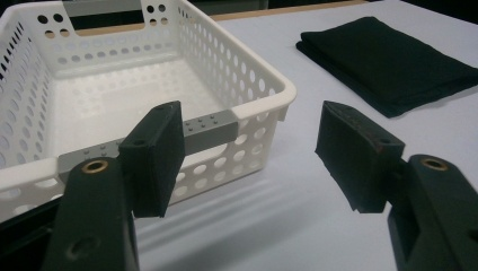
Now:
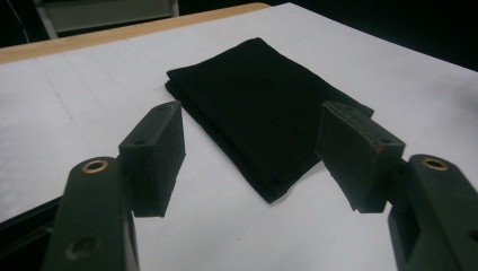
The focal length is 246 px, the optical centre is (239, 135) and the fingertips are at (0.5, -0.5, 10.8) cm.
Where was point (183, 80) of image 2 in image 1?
[314, 39]
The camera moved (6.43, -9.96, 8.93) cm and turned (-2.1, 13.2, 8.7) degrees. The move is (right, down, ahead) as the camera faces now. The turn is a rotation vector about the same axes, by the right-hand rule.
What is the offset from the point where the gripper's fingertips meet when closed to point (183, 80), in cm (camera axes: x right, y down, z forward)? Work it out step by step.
Same point in image 1: (314, 39)
Lens distortion: small
Without the rotation = (314, 39) rotated by (2.1, -13.2, -8.7) degrees = (241, 26)
Parallax in x = 241 - 183 = 58 px
Pixels from centre = 241 - 239 = 2 px
Depth = (focal length * move right - pixels from centre * move ahead) / parallax = (246 * 6.43 - 2 * 8.93) / 58 = (1581.78 - 17.86) / 58 = 1563.92 / 58 = 27.0 cm
Right of the camera = (x - centre x) * depth / focal length = (183 - 239) * 27.0 / 246 = -6.1 cm
Down from the camera = (y - centre y) * depth / focal length = (80 - 135) * 27.0 / 246 = -6.0 cm
From the fingertips = (right, down, depth) - fingertips = (-6.1, -6.0, 27.0) - (0.5, -0.5, 10.8) = (-6.6, -5.5, 16.2) cm
Would closing now pinch that exact spot? no
